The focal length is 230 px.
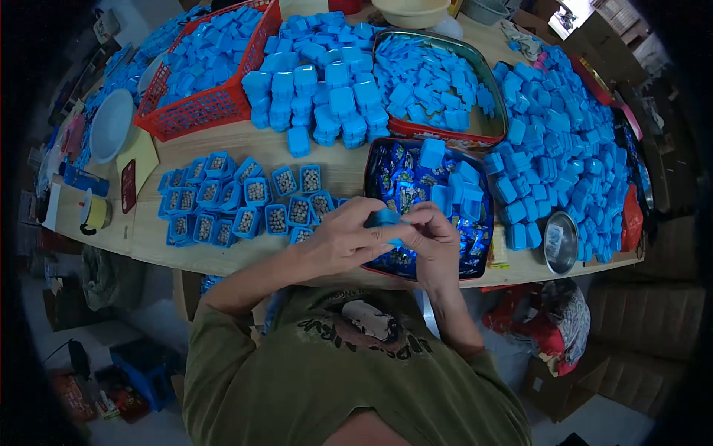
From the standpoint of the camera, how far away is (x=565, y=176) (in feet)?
1.324

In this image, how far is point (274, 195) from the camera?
17.08 inches

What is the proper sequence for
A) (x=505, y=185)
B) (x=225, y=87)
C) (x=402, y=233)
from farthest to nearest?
(x=505, y=185)
(x=225, y=87)
(x=402, y=233)

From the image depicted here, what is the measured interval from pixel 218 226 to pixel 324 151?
0.273 metres

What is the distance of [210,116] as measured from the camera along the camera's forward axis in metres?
0.418

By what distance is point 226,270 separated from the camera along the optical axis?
40.3 cm

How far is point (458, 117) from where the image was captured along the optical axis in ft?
1.547

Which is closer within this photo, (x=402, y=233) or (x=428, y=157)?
(x=402, y=233)

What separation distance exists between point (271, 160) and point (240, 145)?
96 millimetres

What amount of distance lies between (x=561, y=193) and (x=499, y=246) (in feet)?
0.883

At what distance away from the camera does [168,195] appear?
35.3 cm

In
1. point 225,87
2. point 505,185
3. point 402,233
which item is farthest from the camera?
point 505,185

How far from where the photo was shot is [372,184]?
419 mm

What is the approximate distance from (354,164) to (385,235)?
0.251 m

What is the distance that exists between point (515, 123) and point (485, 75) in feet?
0.713

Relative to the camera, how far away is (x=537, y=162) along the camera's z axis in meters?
0.459

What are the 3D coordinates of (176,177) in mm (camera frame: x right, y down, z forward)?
(-440, -122, 387)

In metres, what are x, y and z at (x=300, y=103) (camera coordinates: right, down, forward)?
(-0.123, -0.242, 0.378)

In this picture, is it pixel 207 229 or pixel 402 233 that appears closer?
pixel 402 233

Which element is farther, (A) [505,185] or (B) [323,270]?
(A) [505,185]

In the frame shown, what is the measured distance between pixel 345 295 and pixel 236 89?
18.48 inches

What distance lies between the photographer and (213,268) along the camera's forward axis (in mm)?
404

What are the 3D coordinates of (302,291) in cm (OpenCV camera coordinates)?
(-12.2, 12.1, 42.1)
